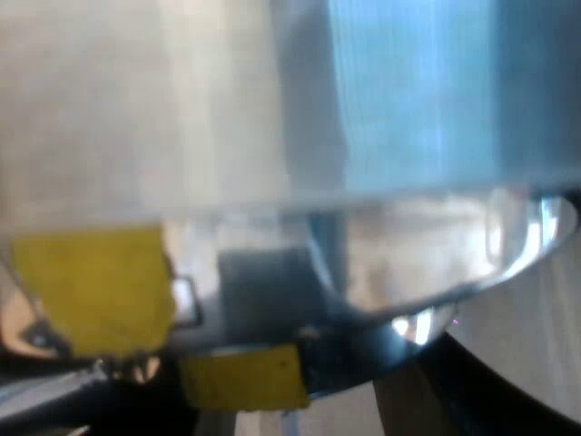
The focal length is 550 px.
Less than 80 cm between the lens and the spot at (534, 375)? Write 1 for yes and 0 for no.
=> 1
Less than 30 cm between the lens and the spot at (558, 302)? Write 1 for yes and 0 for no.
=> 0
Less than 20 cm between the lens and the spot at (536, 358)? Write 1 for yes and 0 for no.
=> 0
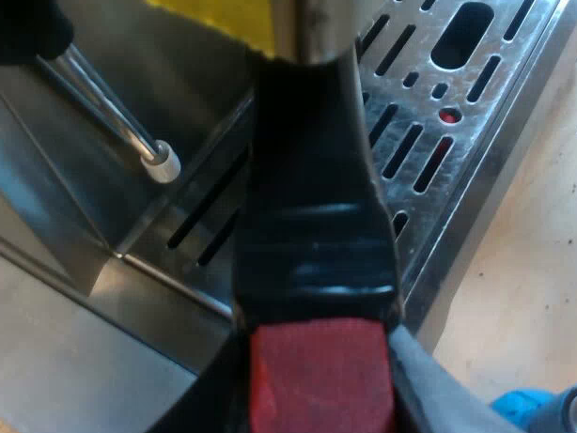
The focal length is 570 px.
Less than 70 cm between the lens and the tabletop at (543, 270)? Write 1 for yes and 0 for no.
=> 1
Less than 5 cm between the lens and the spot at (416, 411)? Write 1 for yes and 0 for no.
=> 0
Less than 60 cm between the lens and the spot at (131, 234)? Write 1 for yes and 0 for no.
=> 1
